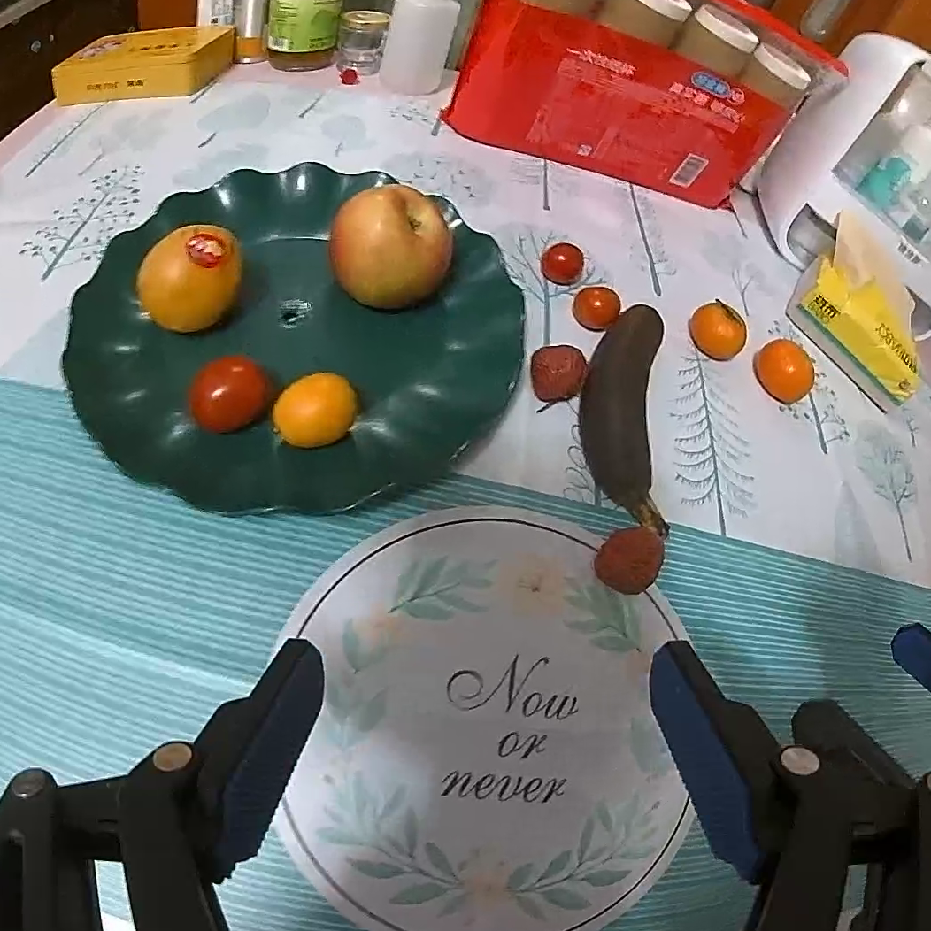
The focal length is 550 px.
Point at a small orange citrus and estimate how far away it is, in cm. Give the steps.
Location: (315, 411)
Edges: (271, 422), (358, 400)
Size in pixels = √((358 - 271)² + (422 - 400)²) = 90 px
Real size ≈ 3.8 cm
Distance = focal length · real size / size in pixels = 550 · 3.8 / 90 = 23.2 cm
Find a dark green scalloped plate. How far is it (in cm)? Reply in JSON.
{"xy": [447, 403], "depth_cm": 25.3}
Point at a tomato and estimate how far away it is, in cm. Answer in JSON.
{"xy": [229, 391], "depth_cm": 20.8}
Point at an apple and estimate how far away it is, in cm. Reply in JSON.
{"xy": [389, 245], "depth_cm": 23.2}
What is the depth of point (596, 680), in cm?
23.1
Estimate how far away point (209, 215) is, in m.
0.262
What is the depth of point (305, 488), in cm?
21.4
